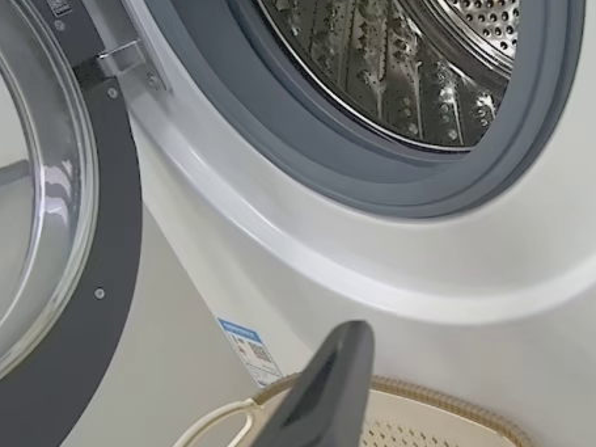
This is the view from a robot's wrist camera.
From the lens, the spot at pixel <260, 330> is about 66 centimeters away.
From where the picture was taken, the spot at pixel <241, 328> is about 68 centimeters away.
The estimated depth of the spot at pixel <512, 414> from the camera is 45 centimeters.
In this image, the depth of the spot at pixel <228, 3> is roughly 50 centimeters.
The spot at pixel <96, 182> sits 52 centimeters from the camera.
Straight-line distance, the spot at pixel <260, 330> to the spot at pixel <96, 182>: 22 centimeters.
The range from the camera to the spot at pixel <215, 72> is 48 centimeters.
